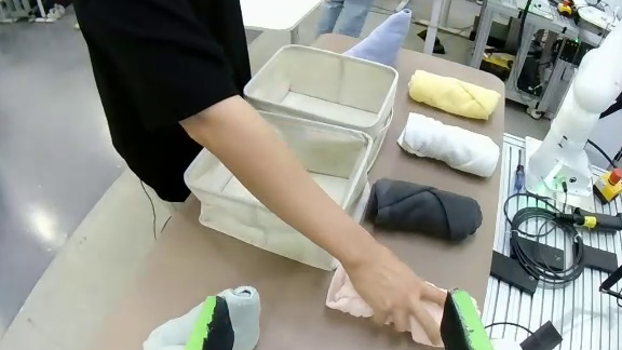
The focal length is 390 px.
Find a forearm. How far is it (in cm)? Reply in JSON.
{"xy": [231, 129], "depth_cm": 46.7}
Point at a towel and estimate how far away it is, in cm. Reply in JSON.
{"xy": [471, 152], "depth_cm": 77.3}
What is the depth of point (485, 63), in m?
2.495
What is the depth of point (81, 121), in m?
2.270
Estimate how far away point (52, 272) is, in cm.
154.8
